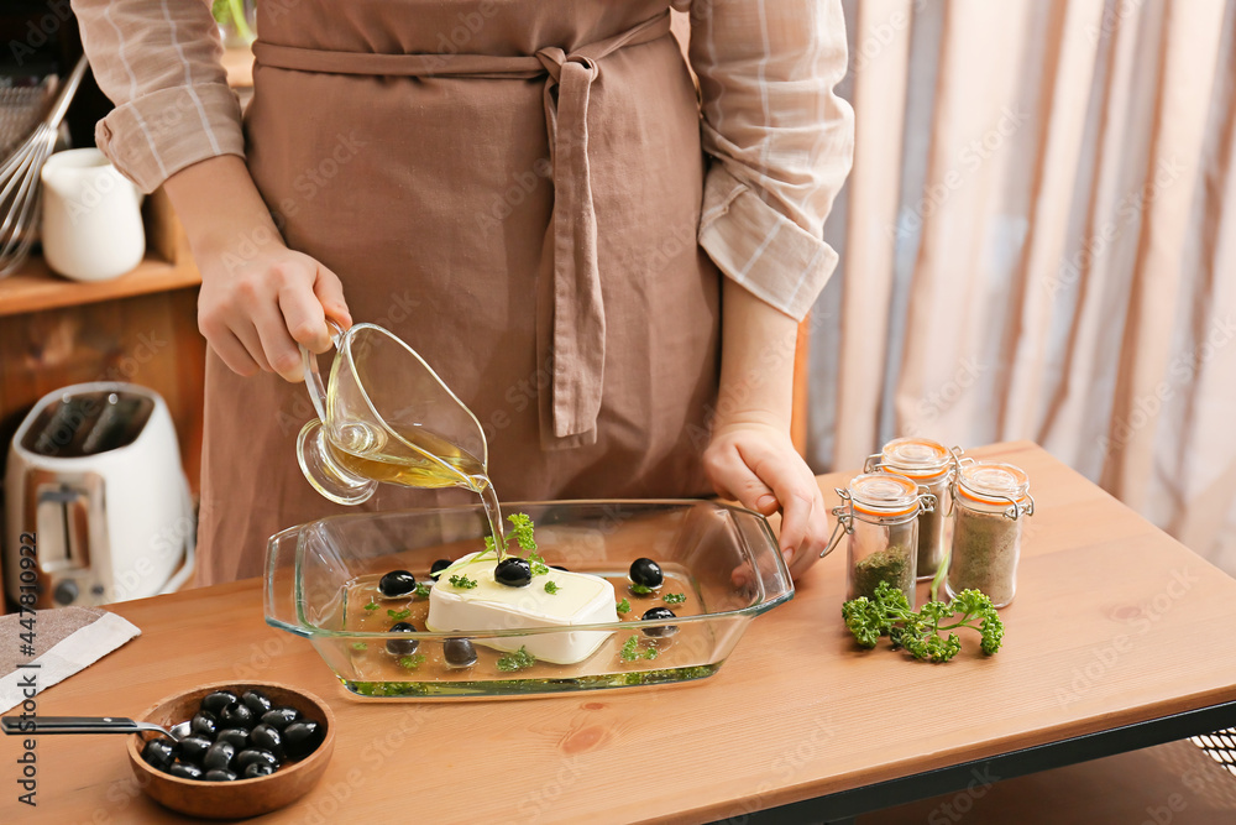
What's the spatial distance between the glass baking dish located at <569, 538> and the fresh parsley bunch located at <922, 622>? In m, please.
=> 0.248
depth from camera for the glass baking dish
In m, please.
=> 1.171
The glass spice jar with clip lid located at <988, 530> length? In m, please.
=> 0.093
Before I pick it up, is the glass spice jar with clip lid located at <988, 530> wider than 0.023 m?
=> yes
